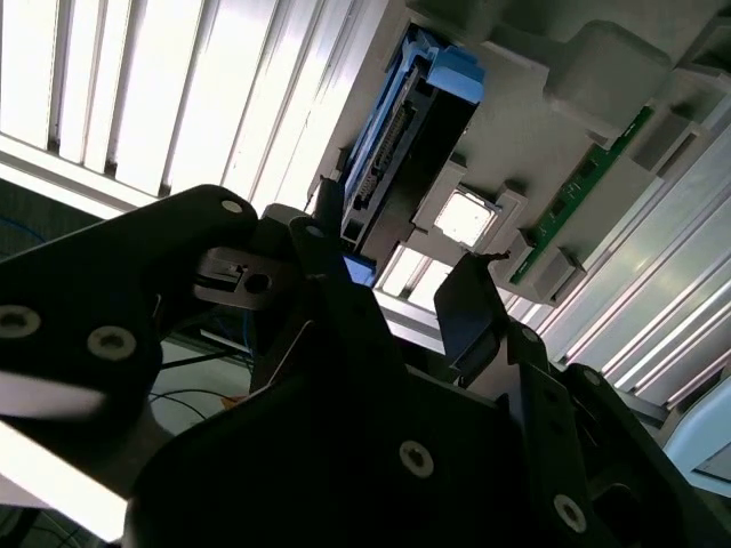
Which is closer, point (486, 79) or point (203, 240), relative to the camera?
point (203, 240)

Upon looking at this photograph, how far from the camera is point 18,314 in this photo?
0.061 meters

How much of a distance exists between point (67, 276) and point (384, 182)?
10.5 centimetres

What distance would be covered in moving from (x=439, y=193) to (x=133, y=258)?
24.6cm

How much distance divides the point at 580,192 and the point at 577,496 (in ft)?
0.822

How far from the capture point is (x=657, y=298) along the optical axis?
35.6cm

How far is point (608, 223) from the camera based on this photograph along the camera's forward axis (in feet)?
1.037

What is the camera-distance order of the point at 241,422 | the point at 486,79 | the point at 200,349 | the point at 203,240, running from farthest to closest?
the point at 200,349, the point at 486,79, the point at 203,240, the point at 241,422

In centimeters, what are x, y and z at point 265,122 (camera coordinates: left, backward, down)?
(6.5, -29.9, -9.9)

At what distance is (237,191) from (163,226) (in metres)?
0.248

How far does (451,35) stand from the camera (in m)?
0.241

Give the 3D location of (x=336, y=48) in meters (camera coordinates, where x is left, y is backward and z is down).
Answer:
(0.017, -0.273, -0.135)

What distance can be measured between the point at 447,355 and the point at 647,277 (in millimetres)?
284

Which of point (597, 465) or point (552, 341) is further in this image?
point (552, 341)

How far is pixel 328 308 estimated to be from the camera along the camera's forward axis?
0.276ft

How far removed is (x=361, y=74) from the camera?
274 mm

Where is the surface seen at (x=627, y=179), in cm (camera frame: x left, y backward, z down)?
(-17.5, -29.8, -6.1)

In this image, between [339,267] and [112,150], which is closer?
[339,267]

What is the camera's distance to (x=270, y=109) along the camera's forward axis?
294mm

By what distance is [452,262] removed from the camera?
34.0 cm

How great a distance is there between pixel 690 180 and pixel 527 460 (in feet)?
1.028

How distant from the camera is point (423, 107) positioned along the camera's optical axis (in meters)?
0.142

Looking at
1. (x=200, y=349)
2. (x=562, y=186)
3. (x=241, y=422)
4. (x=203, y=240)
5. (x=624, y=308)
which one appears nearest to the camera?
(x=241, y=422)
